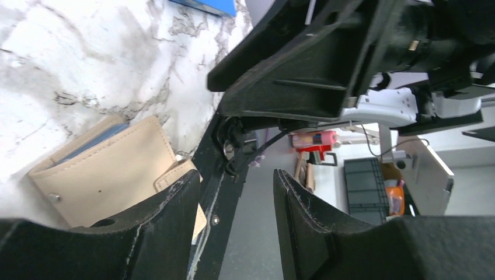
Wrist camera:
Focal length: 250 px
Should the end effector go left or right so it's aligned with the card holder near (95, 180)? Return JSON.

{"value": "left"}

